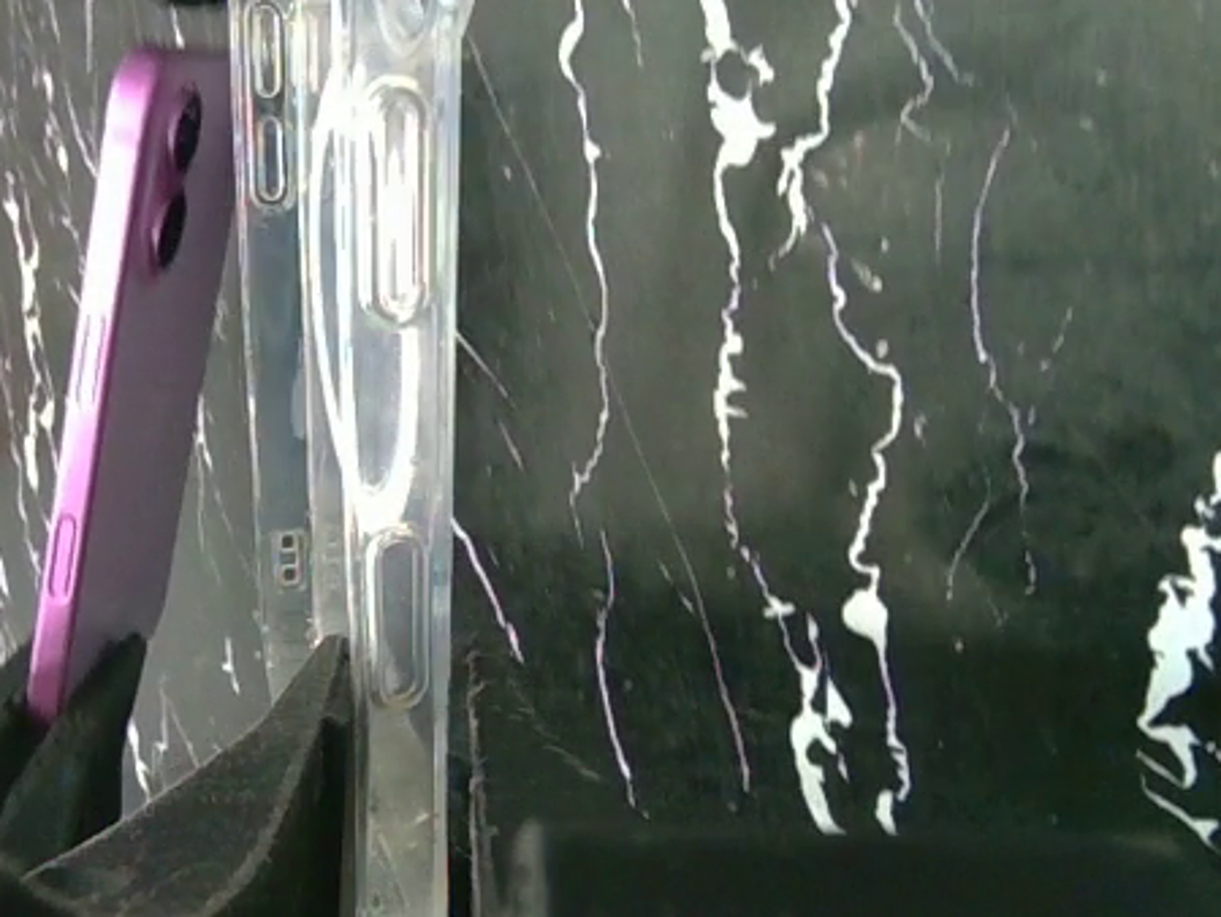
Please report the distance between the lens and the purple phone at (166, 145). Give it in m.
around 0.208 m

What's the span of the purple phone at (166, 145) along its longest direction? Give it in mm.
around 122 mm

